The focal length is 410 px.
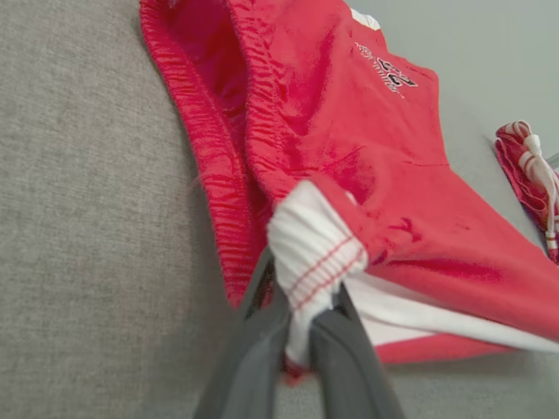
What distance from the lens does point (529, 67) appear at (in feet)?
3.087

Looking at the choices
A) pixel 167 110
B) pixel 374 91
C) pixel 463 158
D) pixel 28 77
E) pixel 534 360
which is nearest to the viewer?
pixel 28 77

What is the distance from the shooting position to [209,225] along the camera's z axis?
0.172 m

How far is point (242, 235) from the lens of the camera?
16.2cm

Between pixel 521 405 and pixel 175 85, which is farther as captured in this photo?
pixel 521 405

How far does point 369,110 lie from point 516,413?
0.223 meters

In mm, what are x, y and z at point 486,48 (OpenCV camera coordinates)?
(457, -358, 892)

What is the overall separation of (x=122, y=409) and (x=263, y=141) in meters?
0.108

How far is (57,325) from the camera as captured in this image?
0.412 feet

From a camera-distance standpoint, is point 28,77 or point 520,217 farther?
point 520,217

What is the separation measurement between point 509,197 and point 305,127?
1.119 feet

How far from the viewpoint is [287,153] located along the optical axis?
176mm

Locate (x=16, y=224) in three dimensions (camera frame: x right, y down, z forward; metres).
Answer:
(-0.080, 0.005, 0.129)

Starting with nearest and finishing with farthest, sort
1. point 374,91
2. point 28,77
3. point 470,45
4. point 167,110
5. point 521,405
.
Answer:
point 28,77
point 167,110
point 374,91
point 521,405
point 470,45

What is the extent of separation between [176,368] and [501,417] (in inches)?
8.61

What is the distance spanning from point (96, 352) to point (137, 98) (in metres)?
0.103

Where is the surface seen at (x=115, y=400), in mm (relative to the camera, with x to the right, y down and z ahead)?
(-50, 59, 127)

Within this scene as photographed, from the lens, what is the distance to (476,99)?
101.0 centimetres

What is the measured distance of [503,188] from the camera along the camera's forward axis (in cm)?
43.5

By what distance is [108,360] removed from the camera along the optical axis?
130 mm

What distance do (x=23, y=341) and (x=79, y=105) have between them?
86mm

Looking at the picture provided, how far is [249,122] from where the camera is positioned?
0.564 feet

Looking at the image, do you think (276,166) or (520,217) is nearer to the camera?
(276,166)
